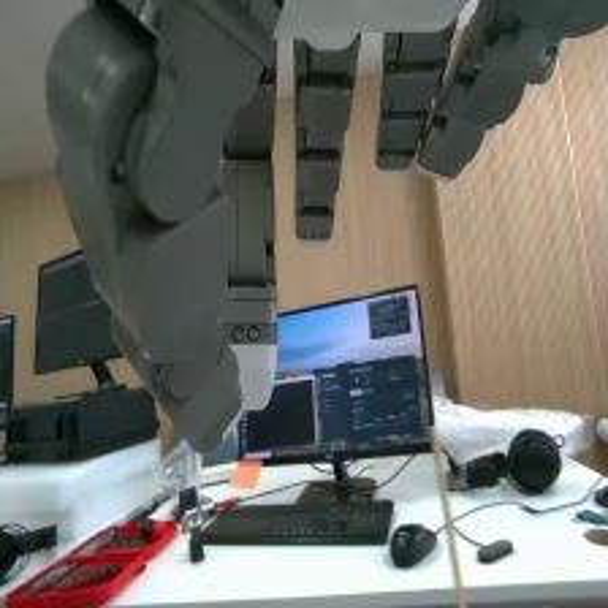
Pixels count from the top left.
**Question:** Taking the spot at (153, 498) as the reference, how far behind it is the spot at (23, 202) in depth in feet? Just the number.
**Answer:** 6.8

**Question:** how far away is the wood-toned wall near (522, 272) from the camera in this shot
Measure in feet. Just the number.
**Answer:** 7.5

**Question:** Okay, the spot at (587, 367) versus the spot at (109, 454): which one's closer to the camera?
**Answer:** spot at (109, 454)

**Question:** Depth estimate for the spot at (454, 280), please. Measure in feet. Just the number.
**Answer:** 7.8

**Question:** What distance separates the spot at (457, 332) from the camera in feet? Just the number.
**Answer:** 7.7

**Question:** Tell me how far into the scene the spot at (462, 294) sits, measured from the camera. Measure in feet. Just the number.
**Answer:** 7.7

